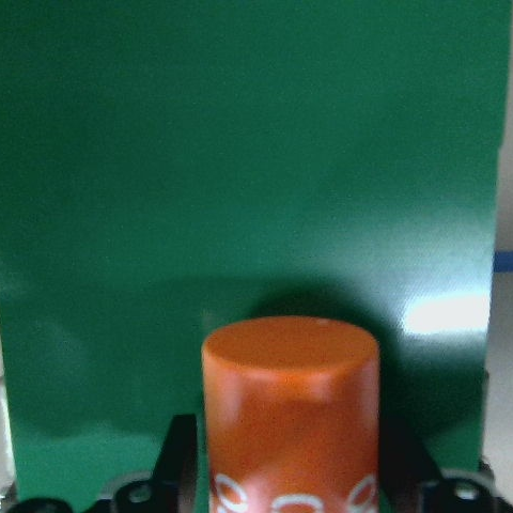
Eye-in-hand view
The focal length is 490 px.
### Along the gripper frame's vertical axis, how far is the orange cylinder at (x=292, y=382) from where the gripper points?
Up 3.5 cm

